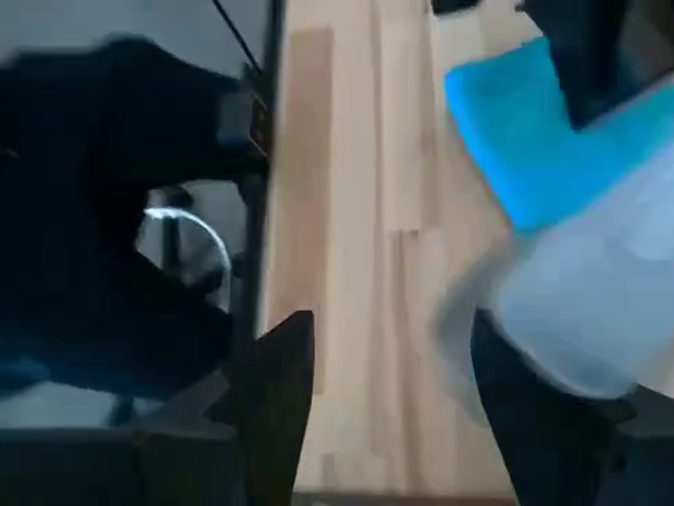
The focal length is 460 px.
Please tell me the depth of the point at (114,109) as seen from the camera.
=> 24.0 inches.
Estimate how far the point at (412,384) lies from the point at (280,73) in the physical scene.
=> 11.9 inches.
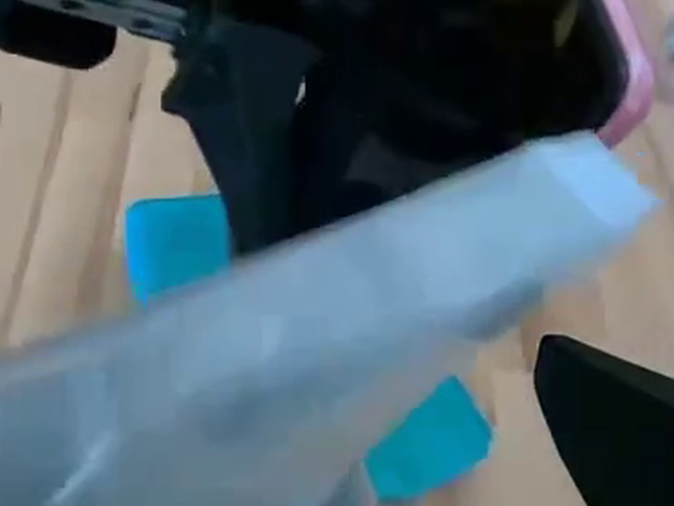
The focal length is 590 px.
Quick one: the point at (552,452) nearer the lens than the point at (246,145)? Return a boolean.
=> False
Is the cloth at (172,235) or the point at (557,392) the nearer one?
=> The point at (557,392).
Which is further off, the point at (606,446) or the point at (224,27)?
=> The point at (224,27).
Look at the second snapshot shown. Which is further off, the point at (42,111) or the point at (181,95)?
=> The point at (42,111).
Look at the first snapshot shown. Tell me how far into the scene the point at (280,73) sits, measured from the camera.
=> 16.9 inches.
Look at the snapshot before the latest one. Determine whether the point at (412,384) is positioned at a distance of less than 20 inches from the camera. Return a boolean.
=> True
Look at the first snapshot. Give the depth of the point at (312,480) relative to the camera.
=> 11.3 inches.
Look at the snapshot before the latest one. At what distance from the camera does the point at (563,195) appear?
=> 12.3 inches.
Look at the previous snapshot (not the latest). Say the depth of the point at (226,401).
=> 2.4 inches.
